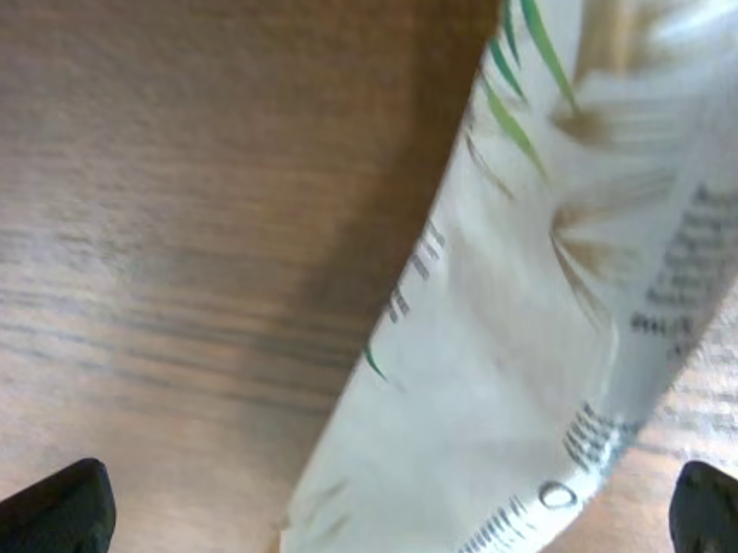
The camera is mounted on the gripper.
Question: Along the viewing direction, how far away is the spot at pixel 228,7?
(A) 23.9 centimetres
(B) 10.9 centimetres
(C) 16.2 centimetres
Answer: B

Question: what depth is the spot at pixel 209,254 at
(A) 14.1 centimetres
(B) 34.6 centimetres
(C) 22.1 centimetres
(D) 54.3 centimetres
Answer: A

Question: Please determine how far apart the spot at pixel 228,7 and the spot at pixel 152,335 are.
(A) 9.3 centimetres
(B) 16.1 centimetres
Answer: A

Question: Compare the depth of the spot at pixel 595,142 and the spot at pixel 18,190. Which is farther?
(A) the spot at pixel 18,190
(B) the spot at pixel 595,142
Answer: A

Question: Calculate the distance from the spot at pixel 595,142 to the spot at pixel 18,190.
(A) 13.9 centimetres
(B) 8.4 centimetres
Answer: A

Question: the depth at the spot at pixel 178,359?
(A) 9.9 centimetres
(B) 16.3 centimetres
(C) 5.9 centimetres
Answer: B

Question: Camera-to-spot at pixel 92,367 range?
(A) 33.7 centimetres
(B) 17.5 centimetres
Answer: B

